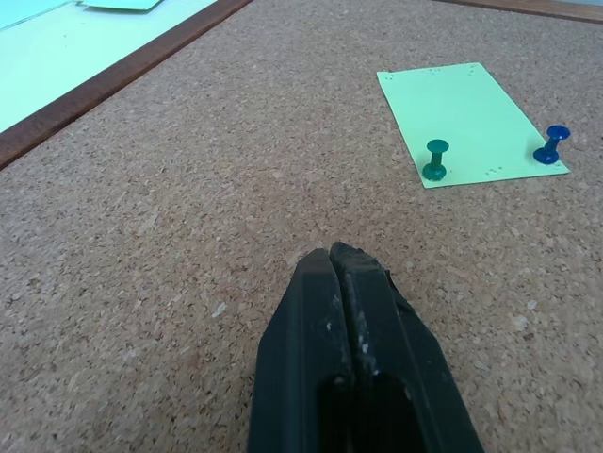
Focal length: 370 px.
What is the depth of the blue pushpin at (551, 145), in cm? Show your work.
Actual size ≈ 1.4 cm
Edge pixels: (542, 164), (561, 126)
Size in the image = √((561 - 542)² + (164 - 126)²) = 42 px
Distance from the camera = focal length · actual size / size in the image = 370 · 1.4 / 42 = 12.3 cm
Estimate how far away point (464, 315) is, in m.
0.10
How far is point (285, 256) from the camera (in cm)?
11.1
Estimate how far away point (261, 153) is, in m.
0.14
